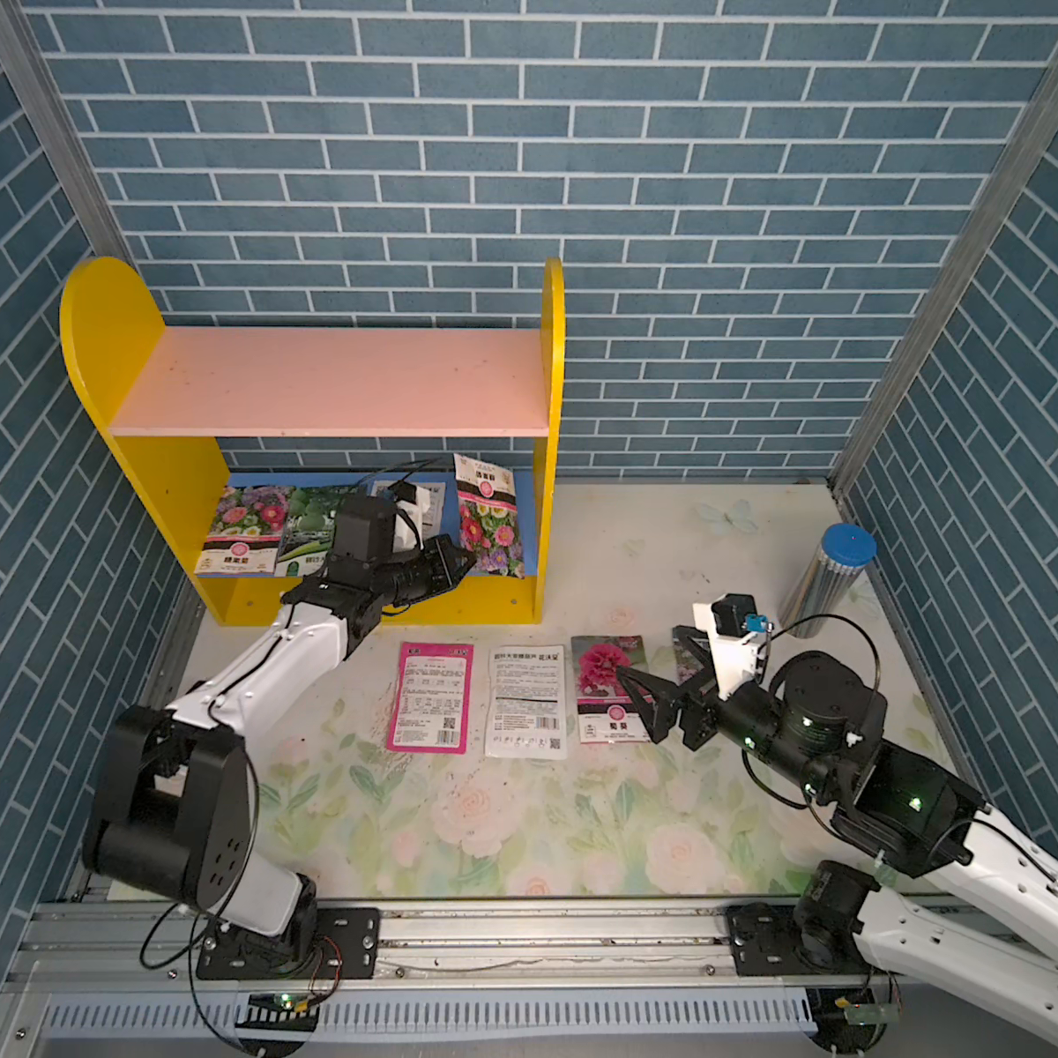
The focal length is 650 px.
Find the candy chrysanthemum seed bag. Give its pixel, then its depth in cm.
(245, 537), 96.1 cm
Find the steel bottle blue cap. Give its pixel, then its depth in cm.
(815, 594), 94.7 cm
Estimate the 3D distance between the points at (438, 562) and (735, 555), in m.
0.646
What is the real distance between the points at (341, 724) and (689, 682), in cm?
54.7
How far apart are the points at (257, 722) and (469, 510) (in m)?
0.455
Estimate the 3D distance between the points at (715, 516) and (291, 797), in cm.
83.9
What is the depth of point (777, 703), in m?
0.579
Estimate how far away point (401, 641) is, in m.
1.018
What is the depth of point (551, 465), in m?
0.770
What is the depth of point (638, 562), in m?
1.116
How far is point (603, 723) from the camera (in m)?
0.925
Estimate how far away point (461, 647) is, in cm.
100.5
